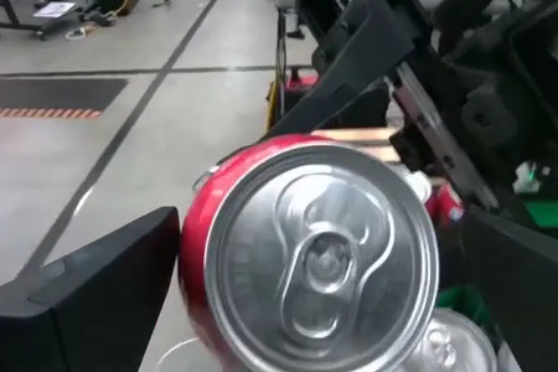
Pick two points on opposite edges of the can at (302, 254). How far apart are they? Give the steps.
True span ≈ 5.9 cm
Endpoints: (180, 254), (437, 254)
Span in pixels = 437 − 180 = 257 px
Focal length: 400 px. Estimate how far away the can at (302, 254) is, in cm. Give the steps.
Distance = focal length × true span / span in pixels = 400 × 5.9 / 257 = 9.2 cm
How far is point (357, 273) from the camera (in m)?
0.089
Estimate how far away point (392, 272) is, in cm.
9.0
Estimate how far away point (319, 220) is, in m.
0.090
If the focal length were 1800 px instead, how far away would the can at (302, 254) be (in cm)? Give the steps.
Distance = focal length × true span / span in pixels = 1800 × 5.9 / 257 = 41.3 cm
